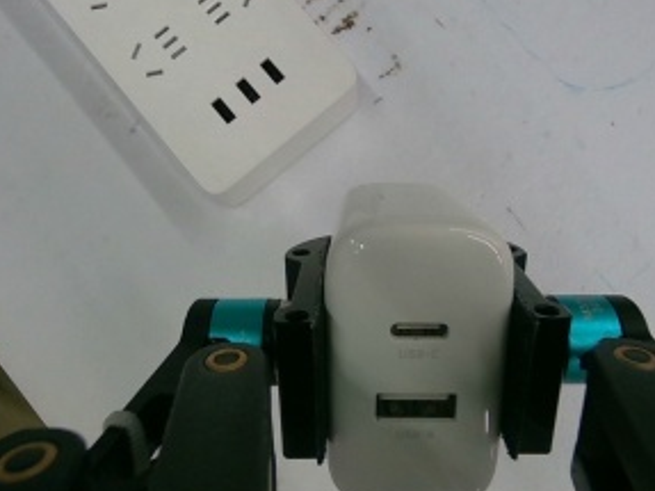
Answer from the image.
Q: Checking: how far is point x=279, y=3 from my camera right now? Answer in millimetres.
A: Somewhere near 225mm.
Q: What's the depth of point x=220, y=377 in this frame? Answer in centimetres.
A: Somewhere near 6.7cm.
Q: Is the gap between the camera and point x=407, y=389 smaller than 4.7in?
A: Yes
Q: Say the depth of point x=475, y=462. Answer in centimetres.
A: It's 8.5cm away.
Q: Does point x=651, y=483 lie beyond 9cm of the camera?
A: No
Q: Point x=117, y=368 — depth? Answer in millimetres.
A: Around 241mm.
